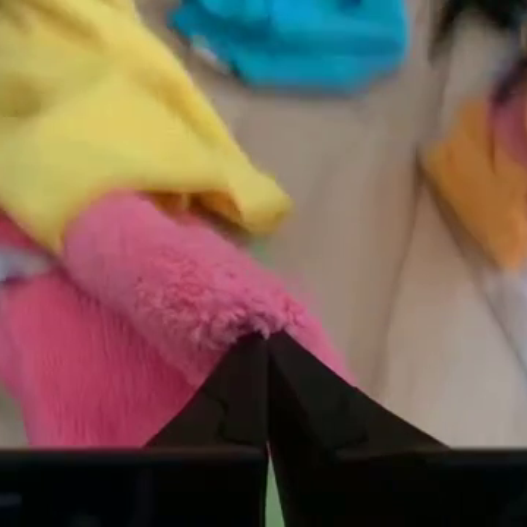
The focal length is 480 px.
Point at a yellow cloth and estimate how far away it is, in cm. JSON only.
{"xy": [480, 180], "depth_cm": 30.3}
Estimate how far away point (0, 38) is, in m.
0.228
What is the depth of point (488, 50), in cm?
43.5
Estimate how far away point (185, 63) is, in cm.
30.5
